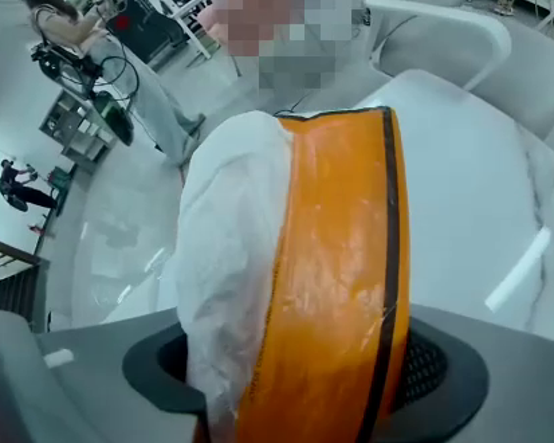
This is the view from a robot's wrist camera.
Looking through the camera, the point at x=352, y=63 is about 36.1 inches away.
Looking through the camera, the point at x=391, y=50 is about 13.8 inches away.
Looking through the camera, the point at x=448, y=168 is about 7.5 inches away.
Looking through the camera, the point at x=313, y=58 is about 43.4 inches away.
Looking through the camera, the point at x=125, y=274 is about 50.3 inches away.
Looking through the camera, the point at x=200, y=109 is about 61.0 inches away.
